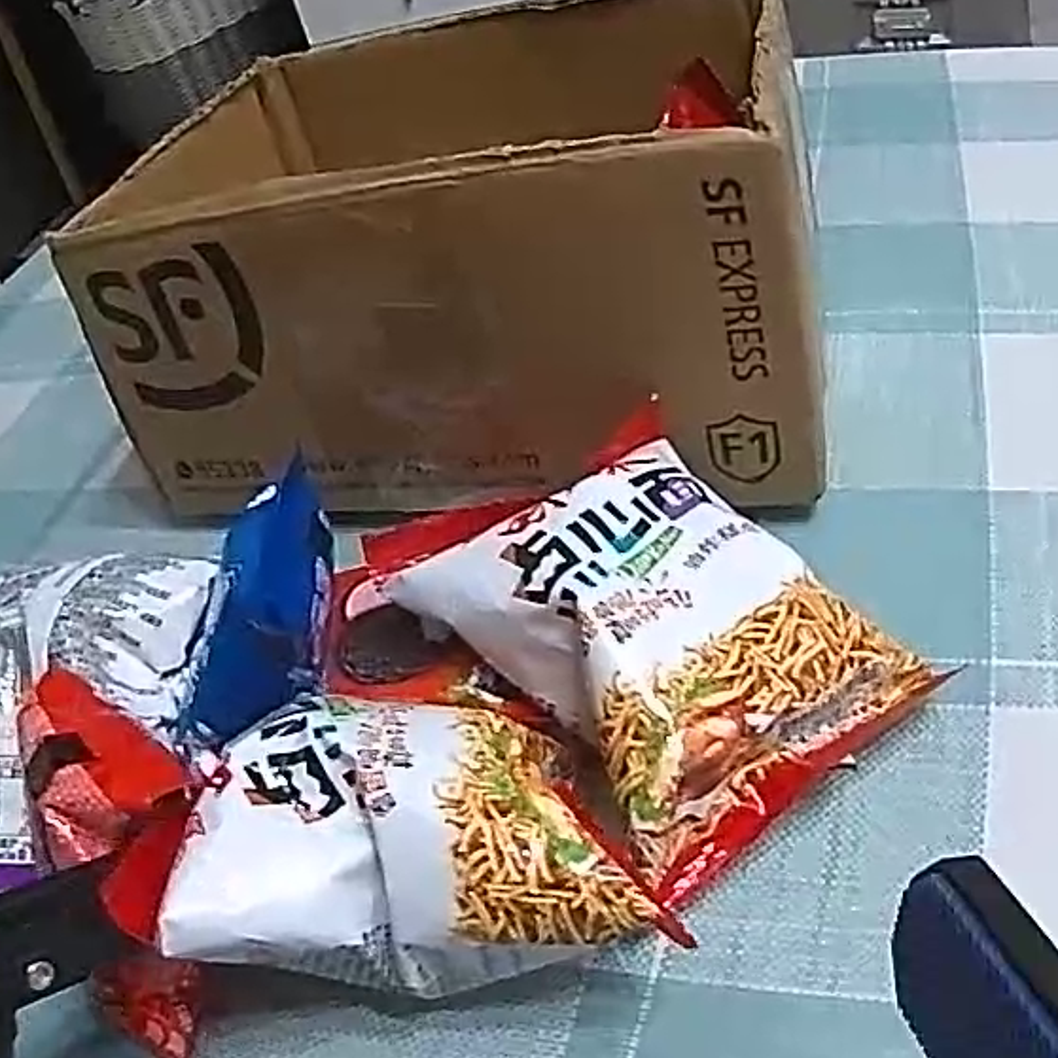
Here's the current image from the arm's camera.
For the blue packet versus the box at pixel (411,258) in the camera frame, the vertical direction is down.
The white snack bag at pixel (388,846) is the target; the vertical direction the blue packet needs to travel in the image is down.
